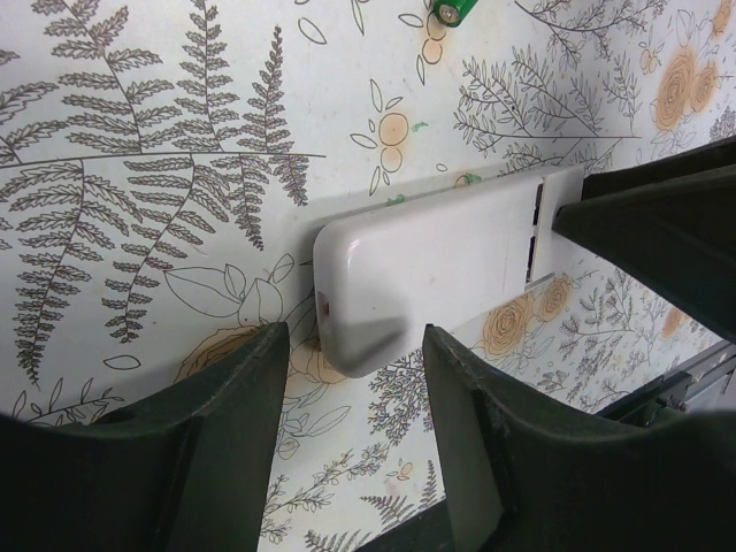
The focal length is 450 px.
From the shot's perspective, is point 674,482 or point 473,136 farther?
point 473,136

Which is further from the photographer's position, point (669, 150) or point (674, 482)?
point (669, 150)

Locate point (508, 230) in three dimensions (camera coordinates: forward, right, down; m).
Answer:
(0.178, 0.059, -0.020)

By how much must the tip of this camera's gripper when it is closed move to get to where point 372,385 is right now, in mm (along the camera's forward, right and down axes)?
(38, 7, 26)

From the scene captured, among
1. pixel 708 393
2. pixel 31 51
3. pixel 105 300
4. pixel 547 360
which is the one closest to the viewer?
pixel 31 51

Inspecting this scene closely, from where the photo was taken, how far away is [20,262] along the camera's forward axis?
0.335 ft

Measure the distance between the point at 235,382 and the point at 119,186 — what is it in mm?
57

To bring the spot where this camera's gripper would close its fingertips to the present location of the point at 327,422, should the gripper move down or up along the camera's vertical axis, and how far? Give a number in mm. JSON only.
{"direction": "down", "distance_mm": 38}

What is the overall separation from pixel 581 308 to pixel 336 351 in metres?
0.200

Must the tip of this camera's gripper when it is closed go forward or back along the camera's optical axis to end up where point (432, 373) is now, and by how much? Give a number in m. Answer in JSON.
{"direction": "back", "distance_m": 0.022}

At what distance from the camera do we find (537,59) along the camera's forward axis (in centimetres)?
18.2

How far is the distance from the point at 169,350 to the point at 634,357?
0.373m

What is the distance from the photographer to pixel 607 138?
23.4 cm

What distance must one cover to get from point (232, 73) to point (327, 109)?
0.099 feet

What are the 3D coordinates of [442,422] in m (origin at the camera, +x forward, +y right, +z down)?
(0.114, 0.021, 0.036)

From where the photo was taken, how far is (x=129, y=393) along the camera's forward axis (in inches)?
5.02

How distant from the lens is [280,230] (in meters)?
0.139

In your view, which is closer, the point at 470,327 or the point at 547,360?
the point at 470,327

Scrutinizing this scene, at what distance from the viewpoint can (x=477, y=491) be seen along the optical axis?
8.2cm

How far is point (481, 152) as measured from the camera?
0.591 ft

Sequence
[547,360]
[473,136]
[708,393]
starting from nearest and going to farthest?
[473,136] < [547,360] < [708,393]

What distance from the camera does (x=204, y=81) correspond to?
0.369 ft

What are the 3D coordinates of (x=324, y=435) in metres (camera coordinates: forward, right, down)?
(0.180, -0.014, 0.062)

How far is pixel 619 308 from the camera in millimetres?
317

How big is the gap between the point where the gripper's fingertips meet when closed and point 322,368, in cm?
2.7

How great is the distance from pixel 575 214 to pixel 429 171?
66mm

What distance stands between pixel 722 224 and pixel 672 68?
0.145 meters
